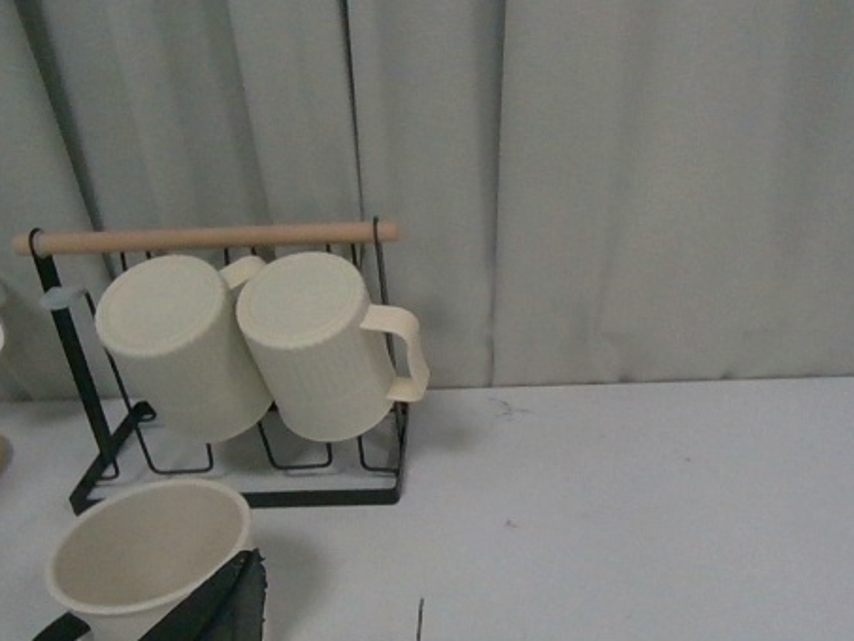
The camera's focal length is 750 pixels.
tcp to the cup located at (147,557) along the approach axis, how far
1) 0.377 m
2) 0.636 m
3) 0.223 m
3
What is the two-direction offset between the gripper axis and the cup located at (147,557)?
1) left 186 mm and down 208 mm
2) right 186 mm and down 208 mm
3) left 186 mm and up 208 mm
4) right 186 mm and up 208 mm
1
